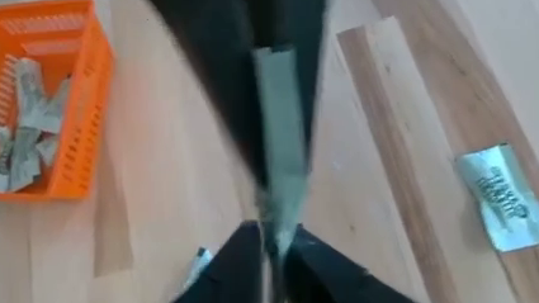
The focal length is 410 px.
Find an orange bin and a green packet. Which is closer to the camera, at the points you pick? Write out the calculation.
Orange bin: pixel (47, 32), depth ≈ 32.9 cm
Green packet: pixel (518, 225), depth ≈ 23.7 cm
Comparison: 23.7 < 32.9
Answer: green packet
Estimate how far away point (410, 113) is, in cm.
27.4
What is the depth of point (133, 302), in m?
0.280
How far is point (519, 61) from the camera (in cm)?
26.8
